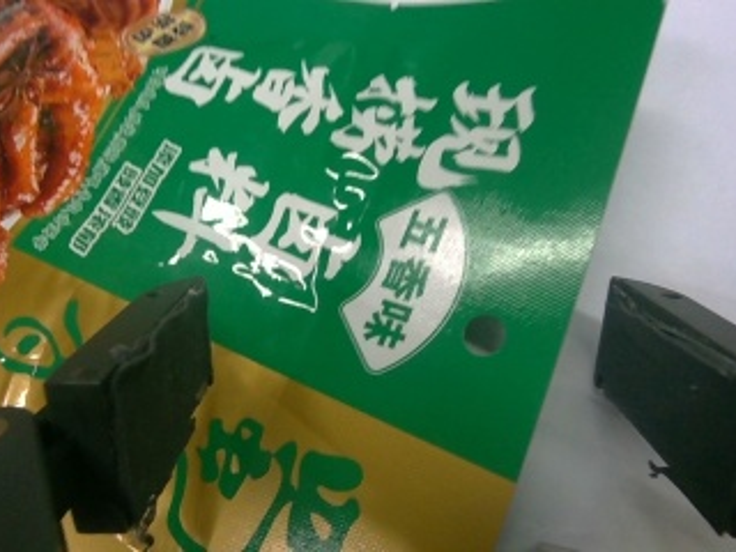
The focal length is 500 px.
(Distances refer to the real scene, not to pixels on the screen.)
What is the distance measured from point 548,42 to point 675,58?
3.9 cm

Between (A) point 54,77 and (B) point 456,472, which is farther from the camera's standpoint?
(A) point 54,77

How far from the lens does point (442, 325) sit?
0.328 ft

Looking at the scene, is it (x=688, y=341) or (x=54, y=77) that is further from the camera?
(x=54, y=77)

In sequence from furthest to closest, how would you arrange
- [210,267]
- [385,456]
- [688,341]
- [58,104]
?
[58,104] > [210,267] > [385,456] > [688,341]

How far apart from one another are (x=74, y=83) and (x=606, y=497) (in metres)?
0.174

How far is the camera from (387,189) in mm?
116

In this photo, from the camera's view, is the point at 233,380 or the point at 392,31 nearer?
the point at 233,380

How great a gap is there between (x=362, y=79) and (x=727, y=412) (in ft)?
0.351

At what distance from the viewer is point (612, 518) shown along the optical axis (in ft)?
0.314

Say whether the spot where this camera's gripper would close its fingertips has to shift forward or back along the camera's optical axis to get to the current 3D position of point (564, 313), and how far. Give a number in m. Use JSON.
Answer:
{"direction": "back", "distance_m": 0.019}

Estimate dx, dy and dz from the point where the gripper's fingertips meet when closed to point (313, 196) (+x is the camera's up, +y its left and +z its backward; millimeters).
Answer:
(25, 20, -7)

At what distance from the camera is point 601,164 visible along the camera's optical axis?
101 millimetres

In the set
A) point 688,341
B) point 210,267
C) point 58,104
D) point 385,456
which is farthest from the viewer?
point 58,104

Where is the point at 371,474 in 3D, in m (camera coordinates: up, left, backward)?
(-0.038, -0.001, -0.094)

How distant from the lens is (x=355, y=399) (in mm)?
100

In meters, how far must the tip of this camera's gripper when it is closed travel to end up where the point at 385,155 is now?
0.036

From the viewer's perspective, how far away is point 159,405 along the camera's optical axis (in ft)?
0.239

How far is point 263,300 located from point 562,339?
2.49 inches

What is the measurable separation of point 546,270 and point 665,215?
1.56 inches

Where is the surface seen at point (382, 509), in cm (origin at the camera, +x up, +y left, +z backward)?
(-4.3, -0.3, -9.2)

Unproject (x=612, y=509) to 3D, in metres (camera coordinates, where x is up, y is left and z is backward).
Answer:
(-0.045, -0.047, -0.096)

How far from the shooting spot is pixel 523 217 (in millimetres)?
103

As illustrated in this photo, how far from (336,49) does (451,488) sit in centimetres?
11.4

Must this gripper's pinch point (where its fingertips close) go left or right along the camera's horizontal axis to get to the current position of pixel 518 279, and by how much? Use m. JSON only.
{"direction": "right", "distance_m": 0.022}

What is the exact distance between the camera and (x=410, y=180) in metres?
0.115

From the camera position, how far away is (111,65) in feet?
0.481
